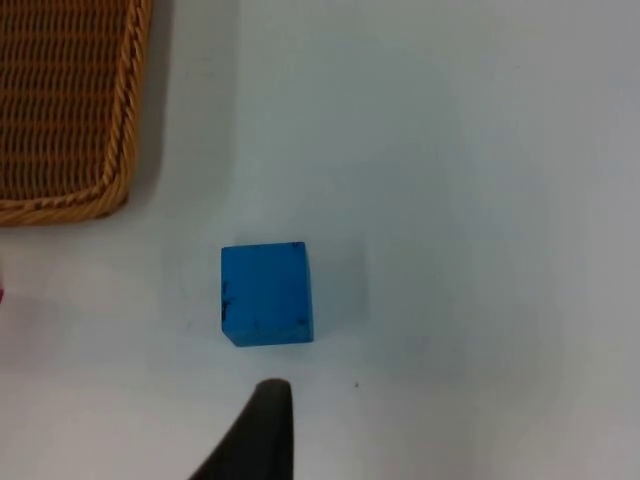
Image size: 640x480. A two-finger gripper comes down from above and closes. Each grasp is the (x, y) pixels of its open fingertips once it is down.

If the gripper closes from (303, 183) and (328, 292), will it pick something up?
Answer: No

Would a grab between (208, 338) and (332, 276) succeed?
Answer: Yes

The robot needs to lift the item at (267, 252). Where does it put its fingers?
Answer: [[213, 304], [329, 295]]

